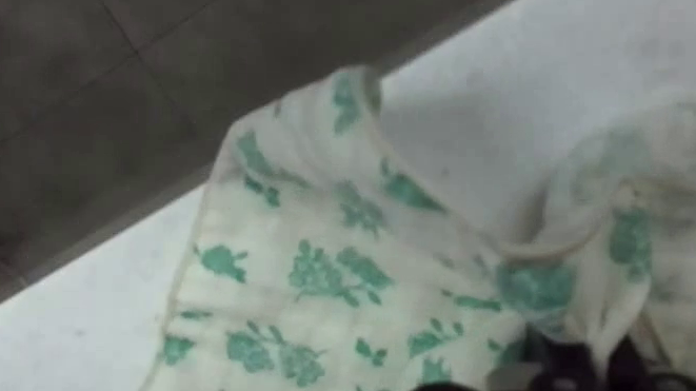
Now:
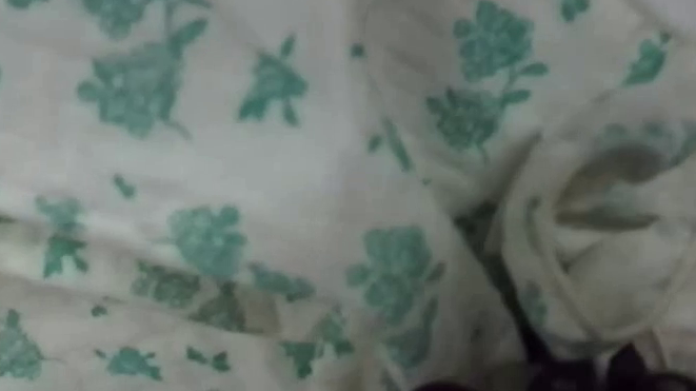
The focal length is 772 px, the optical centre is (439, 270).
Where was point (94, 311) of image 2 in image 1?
out of view
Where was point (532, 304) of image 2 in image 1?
moved
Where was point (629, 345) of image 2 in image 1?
on the gripper
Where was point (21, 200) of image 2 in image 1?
out of view
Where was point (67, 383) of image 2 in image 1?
out of view
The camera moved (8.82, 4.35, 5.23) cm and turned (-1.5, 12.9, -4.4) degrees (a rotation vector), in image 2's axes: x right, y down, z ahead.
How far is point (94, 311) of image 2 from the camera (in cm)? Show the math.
Same point in image 1: out of view, so can't triangulate
Estimated depth ≈ 17.7 cm
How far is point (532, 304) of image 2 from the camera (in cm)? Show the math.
Same point in image 1: it moved, so can't triangulate
Estimated depth ≈ 16.0 cm
